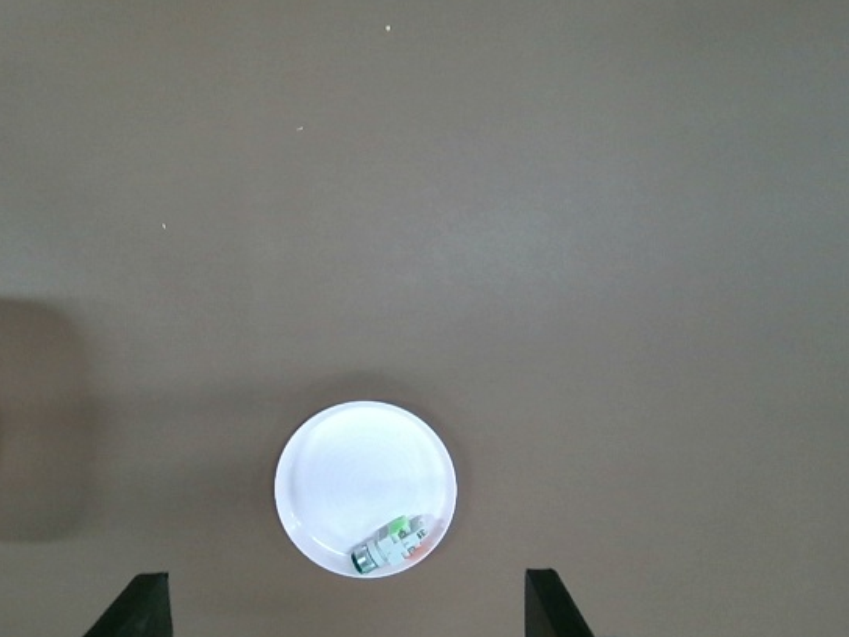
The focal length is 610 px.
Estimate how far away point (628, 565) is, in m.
0.63
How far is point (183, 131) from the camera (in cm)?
60.1
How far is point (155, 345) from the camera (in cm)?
62.2
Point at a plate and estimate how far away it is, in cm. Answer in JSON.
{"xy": [364, 466], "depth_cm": 62.6}
